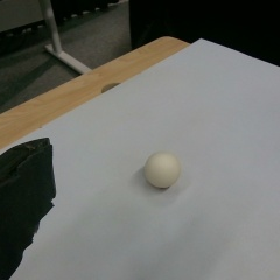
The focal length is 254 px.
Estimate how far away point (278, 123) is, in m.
0.37
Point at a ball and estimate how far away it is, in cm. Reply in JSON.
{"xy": [162, 169], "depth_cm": 26.2}
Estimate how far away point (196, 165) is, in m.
0.31
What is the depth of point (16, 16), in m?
1.48
